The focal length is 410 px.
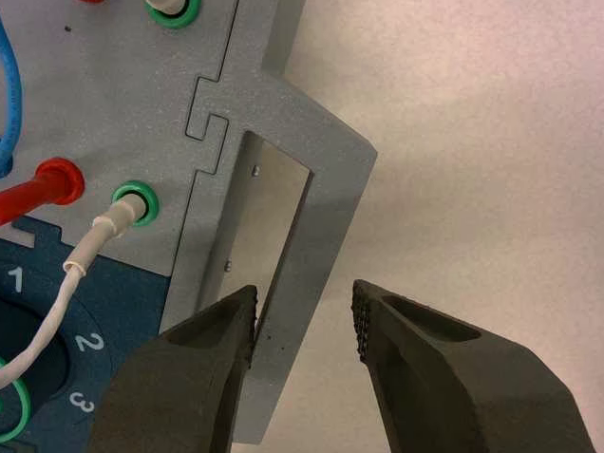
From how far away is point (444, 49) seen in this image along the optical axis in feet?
0.574

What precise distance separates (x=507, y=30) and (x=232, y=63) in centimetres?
12.8

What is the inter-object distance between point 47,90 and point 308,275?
93 millimetres

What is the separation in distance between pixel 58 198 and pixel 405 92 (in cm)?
14.5

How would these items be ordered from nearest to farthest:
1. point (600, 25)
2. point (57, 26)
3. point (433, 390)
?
point (433, 390) < point (57, 26) < point (600, 25)

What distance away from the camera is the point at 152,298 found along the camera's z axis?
132 mm

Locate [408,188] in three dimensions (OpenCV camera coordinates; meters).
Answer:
(0.051, -0.018, 0.198)

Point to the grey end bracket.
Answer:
[291, 236]

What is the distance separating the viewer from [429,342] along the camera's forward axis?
3.44 inches

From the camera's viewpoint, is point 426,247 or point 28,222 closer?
point 28,222

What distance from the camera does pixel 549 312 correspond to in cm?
21.8

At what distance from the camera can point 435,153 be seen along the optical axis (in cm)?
19.1

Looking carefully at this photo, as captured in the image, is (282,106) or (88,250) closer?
(88,250)

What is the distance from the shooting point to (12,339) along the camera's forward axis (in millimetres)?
124

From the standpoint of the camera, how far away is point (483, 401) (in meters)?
0.072

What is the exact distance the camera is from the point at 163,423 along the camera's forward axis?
2.63 inches

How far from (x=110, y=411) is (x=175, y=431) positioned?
1.2 centimetres

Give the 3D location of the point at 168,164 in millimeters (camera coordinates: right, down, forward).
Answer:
(-39, -18, 117)
